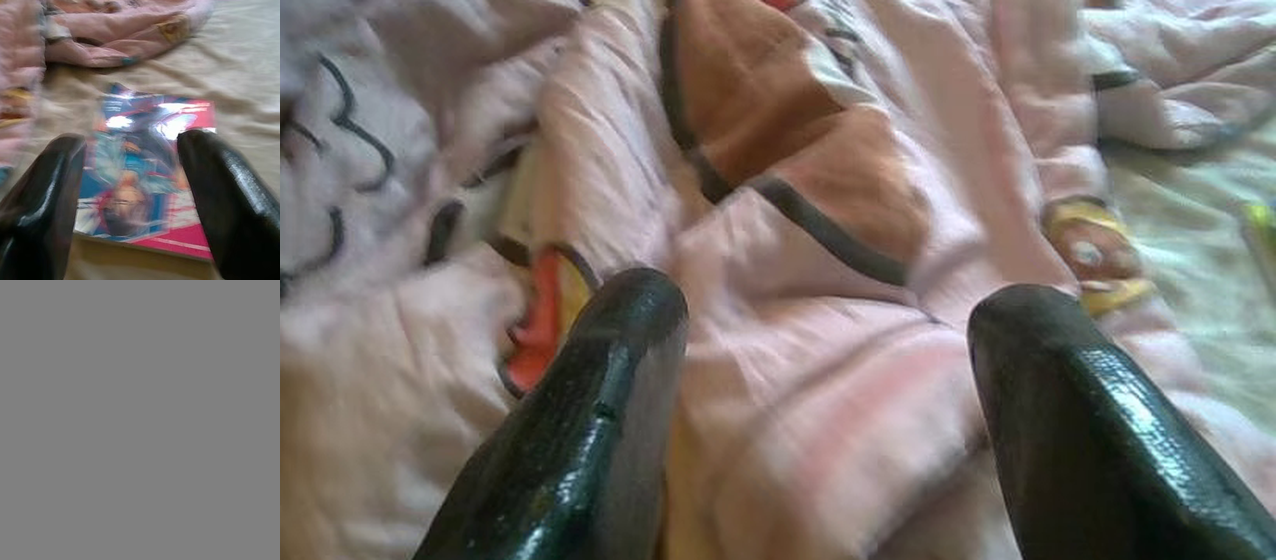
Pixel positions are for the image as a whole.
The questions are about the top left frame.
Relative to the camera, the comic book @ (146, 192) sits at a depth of 24.8 centimeters.
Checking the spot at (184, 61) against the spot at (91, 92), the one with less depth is the spot at (91, 92).
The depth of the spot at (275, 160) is 29.5 centimeters.
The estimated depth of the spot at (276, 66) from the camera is 43.3 centimeters.
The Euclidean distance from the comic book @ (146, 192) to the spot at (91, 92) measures 18.1 centimeters.
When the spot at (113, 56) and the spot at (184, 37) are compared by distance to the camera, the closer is the spot at (113, 56).
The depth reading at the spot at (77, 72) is 37.2 centimeters.
